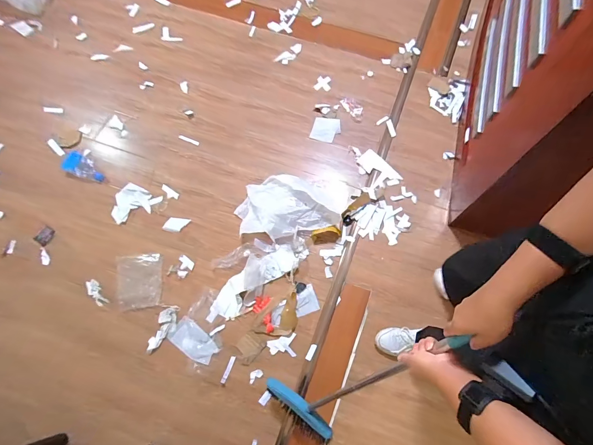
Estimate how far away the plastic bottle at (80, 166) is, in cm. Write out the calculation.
Endpoints: (61, 161), (105, 178)
Real size ~ 19.5 cm
Size in the image = sqrt((105 - 61)**2 + (178 - 161)**2) = 47 px
Focal length ~ 310 px
Depth = focal length * real size / size in the image = 310 * 19.5 / 47 = 128.6 cm
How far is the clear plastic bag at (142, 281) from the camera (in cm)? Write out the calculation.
Endpoints: (138, 254), (138, 310)
Real size ~ 21.0 cm
Size in the image = 310 - 254 = 56 px
Depth = focal length * real size / size in the image = 310 * 21.0 / 56 = 116.2 cm
